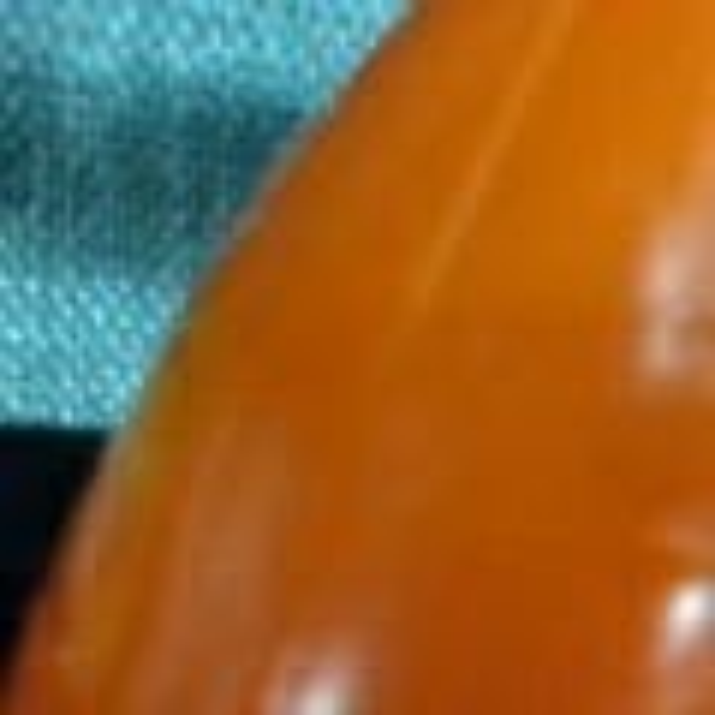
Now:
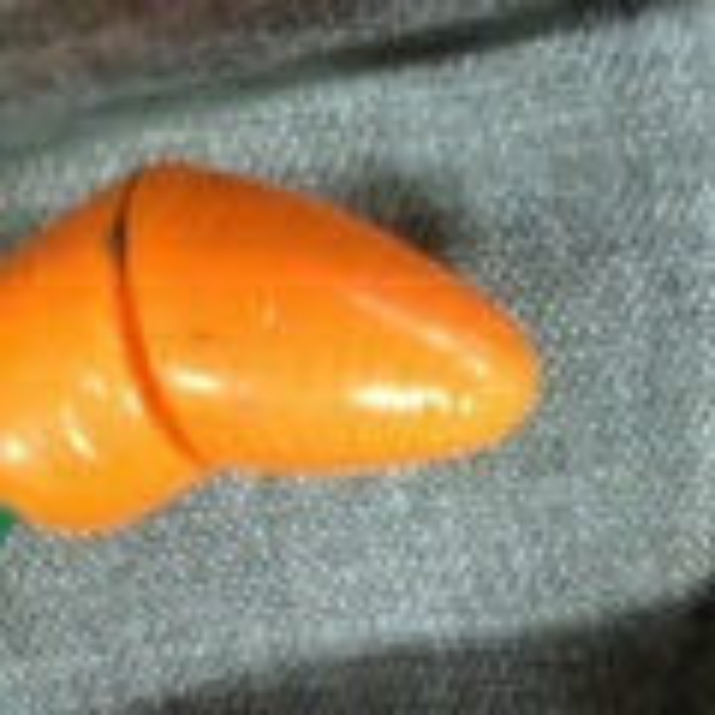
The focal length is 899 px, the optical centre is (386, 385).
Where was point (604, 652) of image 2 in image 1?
out of view
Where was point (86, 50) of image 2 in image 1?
out of view
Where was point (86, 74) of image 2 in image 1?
out of view
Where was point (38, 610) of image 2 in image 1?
out of view
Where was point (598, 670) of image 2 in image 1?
out of view
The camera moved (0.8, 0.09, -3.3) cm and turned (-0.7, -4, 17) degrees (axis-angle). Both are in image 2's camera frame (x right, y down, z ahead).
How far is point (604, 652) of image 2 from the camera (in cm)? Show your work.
Same point in image 1: out of view, so can't triangulate
Depth ~ 13.6 cm
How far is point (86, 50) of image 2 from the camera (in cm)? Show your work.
Same point in image 1: out of view, so can't triangulate
Depth ~ 11.0 cm
